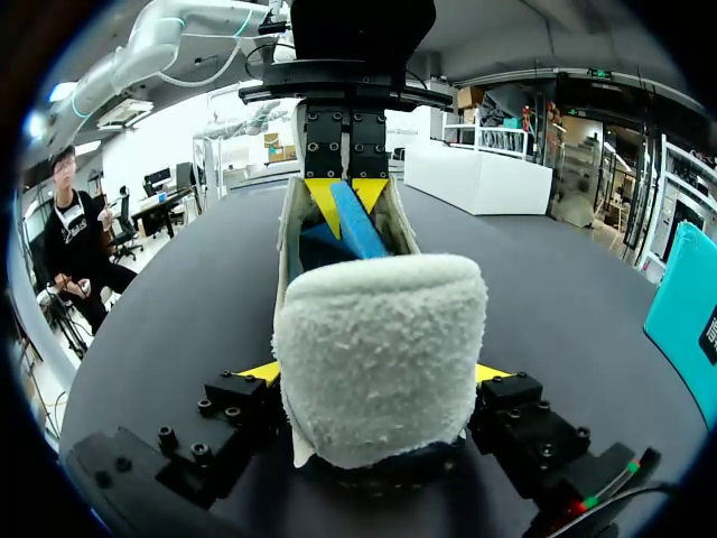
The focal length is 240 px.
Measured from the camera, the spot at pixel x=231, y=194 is 79.4cm away.
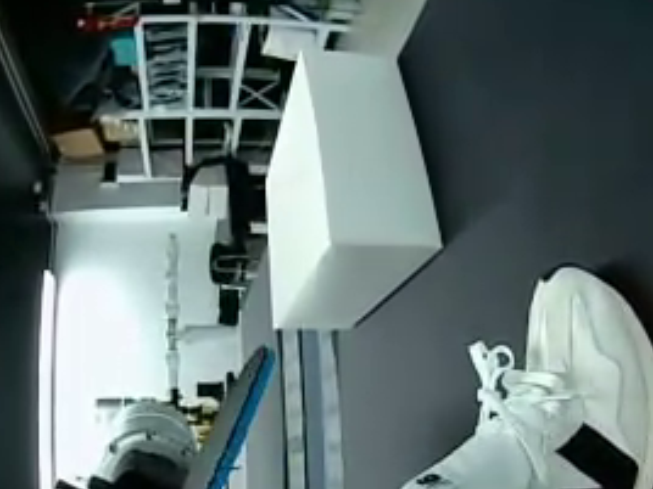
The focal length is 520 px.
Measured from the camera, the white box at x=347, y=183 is 59.5cm away.
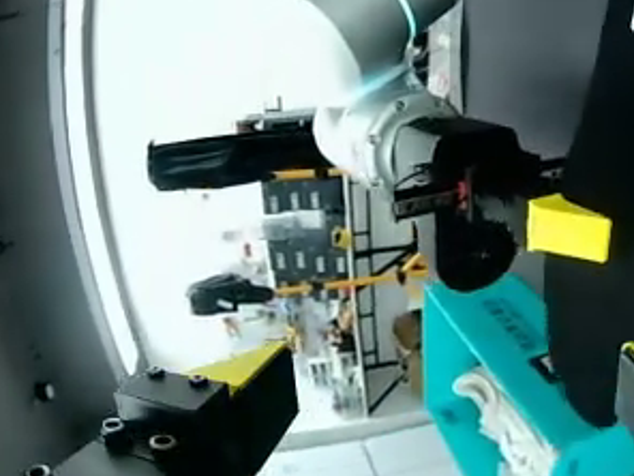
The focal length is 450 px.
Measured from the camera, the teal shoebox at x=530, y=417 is 41.3cm away.
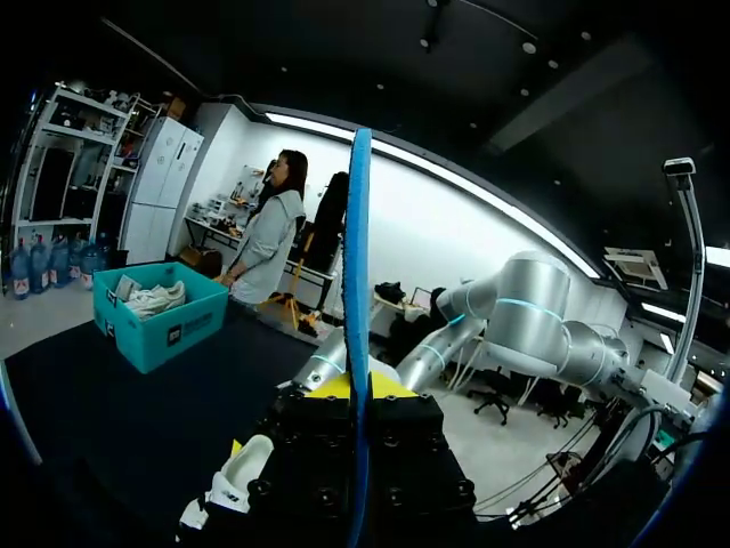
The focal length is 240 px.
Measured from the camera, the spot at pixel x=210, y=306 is 63.6cm away.
